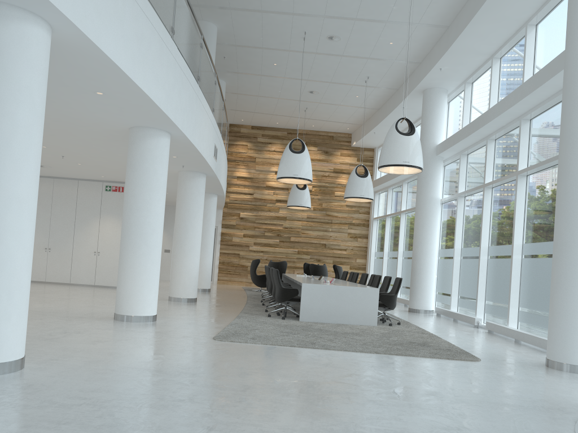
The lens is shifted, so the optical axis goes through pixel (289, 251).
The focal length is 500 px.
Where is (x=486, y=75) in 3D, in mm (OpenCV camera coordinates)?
(4747, -4223, 12044)

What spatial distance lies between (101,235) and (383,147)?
879cm

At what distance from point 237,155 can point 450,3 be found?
11920 millimetres

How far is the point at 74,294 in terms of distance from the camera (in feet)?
38.5

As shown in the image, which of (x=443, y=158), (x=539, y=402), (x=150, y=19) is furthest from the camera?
(x=443, y=158)

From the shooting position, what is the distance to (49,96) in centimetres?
670

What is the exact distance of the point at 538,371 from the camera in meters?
6.14

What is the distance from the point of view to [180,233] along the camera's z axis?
11774 mm

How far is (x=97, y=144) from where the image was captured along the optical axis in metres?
9.51

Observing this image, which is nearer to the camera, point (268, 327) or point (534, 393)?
point (534, 393)

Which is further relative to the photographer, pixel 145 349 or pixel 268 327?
pixel 268 327

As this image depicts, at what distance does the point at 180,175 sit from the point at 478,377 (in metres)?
8.49

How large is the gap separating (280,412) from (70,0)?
3.91m

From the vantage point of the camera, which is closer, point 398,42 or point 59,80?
point 59,80

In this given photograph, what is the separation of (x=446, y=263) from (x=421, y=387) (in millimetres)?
9447

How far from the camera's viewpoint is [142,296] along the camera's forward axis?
26.0 feet

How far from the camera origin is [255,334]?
24.6 feet

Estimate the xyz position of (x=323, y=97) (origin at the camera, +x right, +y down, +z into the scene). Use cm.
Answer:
(116, -514, 1670)

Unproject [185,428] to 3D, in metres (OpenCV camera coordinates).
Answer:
(-0.67, 1.15, 3.24)

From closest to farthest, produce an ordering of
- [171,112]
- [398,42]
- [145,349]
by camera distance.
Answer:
[145,349]
[171,112]
[398,42]

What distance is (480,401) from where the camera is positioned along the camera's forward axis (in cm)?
448

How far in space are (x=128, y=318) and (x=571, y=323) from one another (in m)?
6.26

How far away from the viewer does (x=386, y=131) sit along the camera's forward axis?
18253 millimetres
